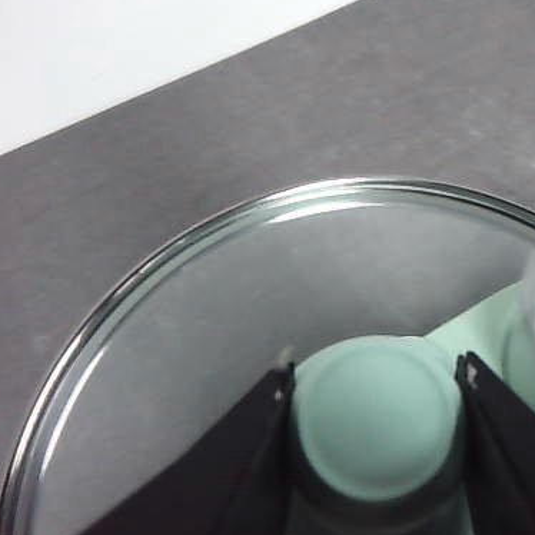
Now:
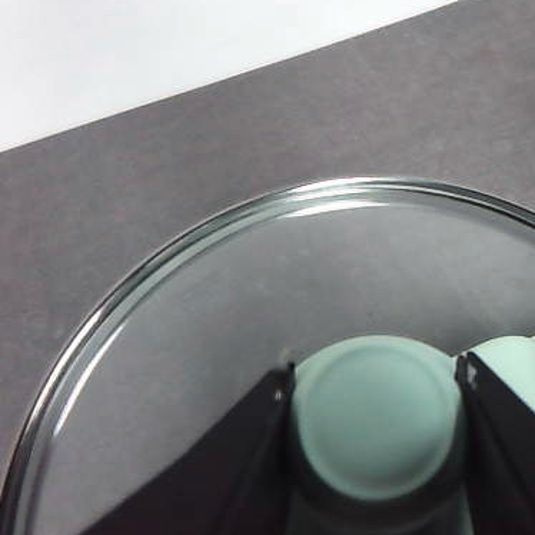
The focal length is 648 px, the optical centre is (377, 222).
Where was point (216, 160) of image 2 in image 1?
[103, 194]
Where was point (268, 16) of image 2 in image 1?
[143, 41]
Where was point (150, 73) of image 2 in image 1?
[24, 112]
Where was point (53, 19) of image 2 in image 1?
out of view
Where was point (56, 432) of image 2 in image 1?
moved
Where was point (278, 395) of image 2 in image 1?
on the gripper
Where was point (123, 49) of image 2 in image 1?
out of view
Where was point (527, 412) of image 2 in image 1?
on the gripper
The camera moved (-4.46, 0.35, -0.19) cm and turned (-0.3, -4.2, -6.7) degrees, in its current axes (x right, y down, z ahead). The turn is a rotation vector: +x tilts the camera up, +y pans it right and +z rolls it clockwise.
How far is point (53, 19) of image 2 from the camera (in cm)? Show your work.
In image 1: out of view, so can't triangulate
Depth by eye: about 50.1 cm
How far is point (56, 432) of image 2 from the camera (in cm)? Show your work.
In image 1: it moved, so can't triangulate
Depth by eye: about 13.7 cm
